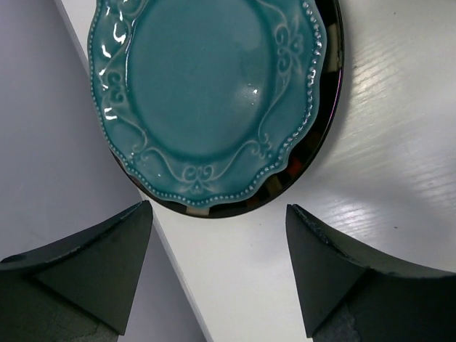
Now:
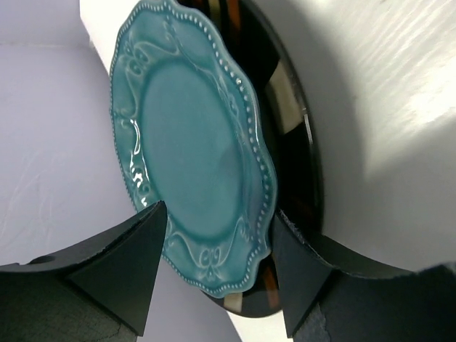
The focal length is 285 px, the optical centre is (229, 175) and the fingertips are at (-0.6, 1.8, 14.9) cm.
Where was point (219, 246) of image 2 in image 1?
[211, 165]
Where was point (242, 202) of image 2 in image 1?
[259, 126]
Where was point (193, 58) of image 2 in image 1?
out of view
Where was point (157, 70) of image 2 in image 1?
out of view
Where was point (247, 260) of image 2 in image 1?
[257, 174]
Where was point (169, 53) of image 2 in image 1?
out of view
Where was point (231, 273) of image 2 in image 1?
[228, 186]
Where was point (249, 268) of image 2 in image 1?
[256, 180]
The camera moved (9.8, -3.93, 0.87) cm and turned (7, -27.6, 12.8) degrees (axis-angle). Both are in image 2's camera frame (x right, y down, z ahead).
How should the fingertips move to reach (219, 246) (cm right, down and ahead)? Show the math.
Match in image 1: (211, 165)
Lens distortion: small
Corrected for the turn = (211, 165) rotated by (-7, 27.6, -12.8) degrees = (357, 189)
Parallax in x = 357 − 219 = 138 px
Pixels from centre = 357 − 229 = 128 px
Depth = (focal length × move right − pixels from centre × move ahead) / parallax = (285 × 9.8 − 128 × 0.87) / 138 = (2793 − 111.36) / 138 = 2681.64 / 138 = 19.4 cm
Right of the camera = (x − centre x) × depth / focal length = (219 − 229) × 19.4 / 285 = -0.7 cm
Down from the camera = (y − centre y) × depth / focal length = (246 − 175) × 19.4 / 285 = 4.8 cm
Offset = (right, down, depth) − fingertips = (-0.7, 4.8, 19.4) − (-0.6, 1.8, 14.9) = (-0.1, 3.0, 4.5) cm
Would closing now pinch that exact spot? no
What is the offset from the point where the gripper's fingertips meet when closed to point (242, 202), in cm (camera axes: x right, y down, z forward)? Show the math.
Match in image 1: (259, 126)
Lens distortion: small
Corrected for the turn = (259, 126) rotated by (-7, 27.6, -12.8) degrees = (405, 133)
Parallax in x = 405 − 242 = 163 px
Pixels from centre = 405 − 229 = 176 px
Depth = (focal length × move right − pixels from centre × move ahead) / parallax = (285 × 9.8 − 176 × 0.87) / 163 = (2793 − 153.12) / 163 = 2639.88 / 163 = 16.2 cm
Right of the camera = (x − centre x) × depth / focal length = (242 − 229) × 16.2 / 285 = 0.7 cm
Down from the camera = (y − centre y) × depth / focal length = (202 − 175) × 16.2 / 285 = 1.5 cm
Offset = (right, down, depth) − fingertips = (0.7, 1.5, 16.2) − (-0.6, 1.8, 14.9) = (1.3, -0.3, 1.3) cm
Would closing now pinch that exact spot? maybe
